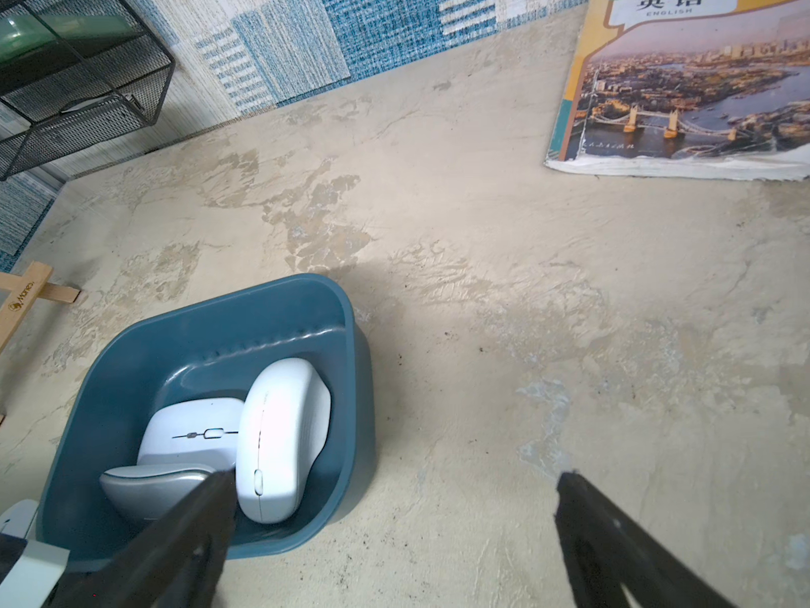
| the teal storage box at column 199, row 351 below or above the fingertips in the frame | Above. |
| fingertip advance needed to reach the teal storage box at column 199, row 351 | 21.2 cm. |
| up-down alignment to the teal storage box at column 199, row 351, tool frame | 10.1 cm down. |
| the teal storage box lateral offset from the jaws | 19.1 cm left. |
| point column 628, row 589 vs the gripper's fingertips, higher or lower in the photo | Lower. |
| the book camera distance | 28.1 cm. |
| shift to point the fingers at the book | 25.4 cm right / 10.9 cm up. |
